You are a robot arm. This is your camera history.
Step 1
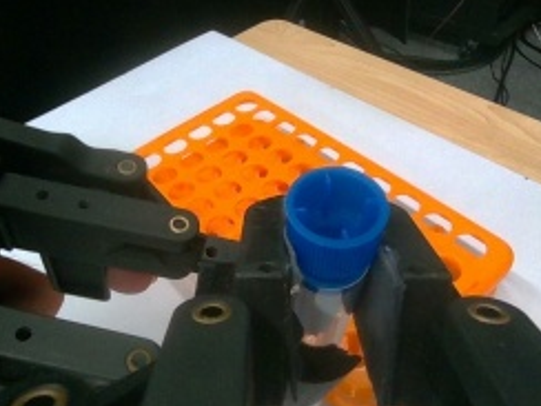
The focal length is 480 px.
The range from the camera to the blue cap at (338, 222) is 7.6 centimeters.
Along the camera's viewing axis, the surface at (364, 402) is 23.3 centimeters out.
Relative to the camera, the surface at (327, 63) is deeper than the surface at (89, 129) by 7.1 centimeters.
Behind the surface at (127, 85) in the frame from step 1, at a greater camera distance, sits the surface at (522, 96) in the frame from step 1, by 94.0 centimeters.
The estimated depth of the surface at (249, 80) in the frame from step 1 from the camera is 49.8 centimeters.
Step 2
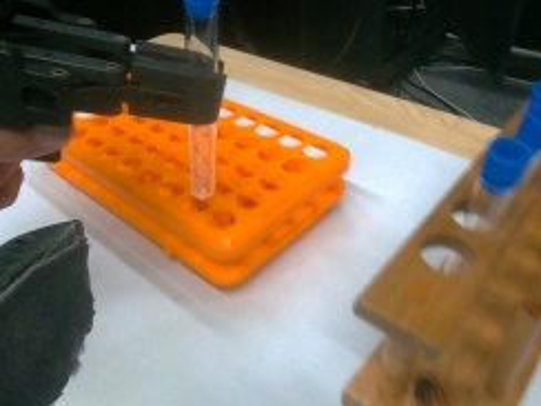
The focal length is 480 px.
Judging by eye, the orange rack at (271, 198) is 28.8 centimeters from the camera.
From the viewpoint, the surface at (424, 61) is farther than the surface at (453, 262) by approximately 180.3 centimeters.
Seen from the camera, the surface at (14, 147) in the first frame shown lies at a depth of 12.2 centimeters.
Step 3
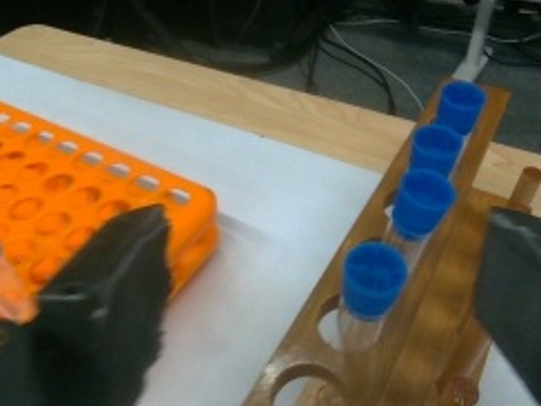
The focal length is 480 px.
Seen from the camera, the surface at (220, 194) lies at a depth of 33.1 centimeters.
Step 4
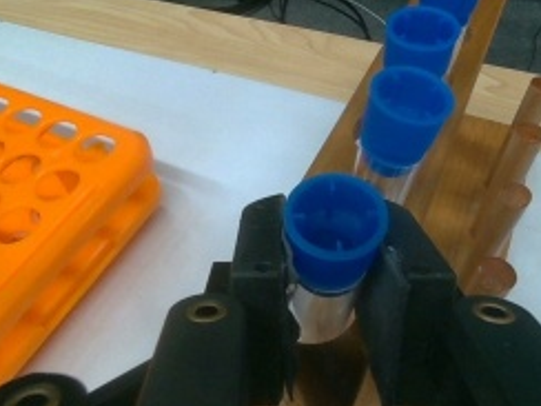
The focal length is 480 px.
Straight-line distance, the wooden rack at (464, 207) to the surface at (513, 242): 2.9 centimeters.
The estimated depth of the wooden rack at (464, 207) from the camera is 21.2 centimeters.
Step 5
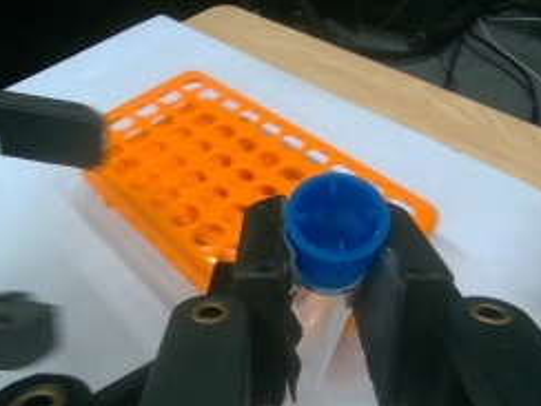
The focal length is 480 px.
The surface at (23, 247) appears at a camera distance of 34.8 centimeters.
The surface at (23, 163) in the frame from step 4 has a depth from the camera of 20.7 centimeters.
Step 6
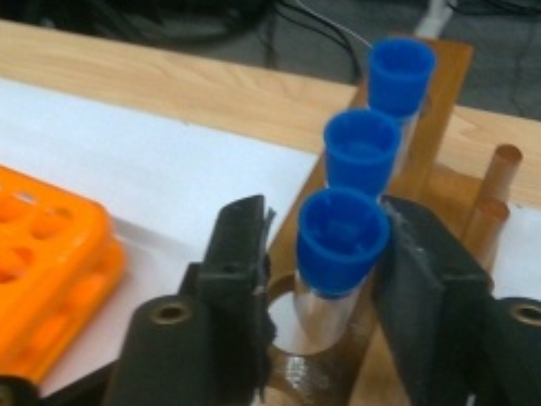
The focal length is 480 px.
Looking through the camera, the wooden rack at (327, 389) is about 10.8 centimeters away.
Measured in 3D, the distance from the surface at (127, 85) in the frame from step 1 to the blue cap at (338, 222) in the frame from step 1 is 49.5 centimeters.
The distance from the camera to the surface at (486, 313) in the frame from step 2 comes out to 25.8 centimeters.
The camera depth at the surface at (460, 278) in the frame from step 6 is 6.9 centimeters.
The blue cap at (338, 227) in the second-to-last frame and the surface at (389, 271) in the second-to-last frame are 2.0 centimeters apart.
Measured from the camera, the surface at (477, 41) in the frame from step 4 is 17.3 centimeters away.
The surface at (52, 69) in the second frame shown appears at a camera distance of 17.4 centimeters.
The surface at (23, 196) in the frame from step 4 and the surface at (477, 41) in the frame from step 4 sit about 18.2 centimeters from each other.
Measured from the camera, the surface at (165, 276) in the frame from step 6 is 23.4 centimeters away.
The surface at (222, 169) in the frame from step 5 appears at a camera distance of 31.6 centimeters.
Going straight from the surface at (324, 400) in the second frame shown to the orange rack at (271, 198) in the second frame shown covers 11.6 centimeters.
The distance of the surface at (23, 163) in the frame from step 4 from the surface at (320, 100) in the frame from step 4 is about 16.5 centimeters.
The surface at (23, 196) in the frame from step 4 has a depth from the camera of 19.1 centimeters.
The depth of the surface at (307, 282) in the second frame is 30.1 centimeters.
